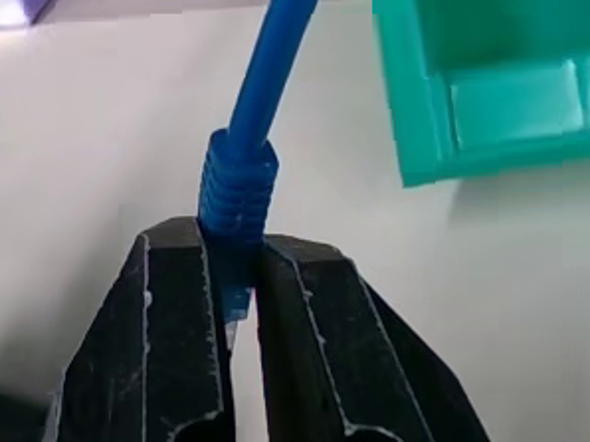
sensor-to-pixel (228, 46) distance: 31.7 cm.
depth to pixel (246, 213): 9.5 cm.
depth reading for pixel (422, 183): 20.8 cm.
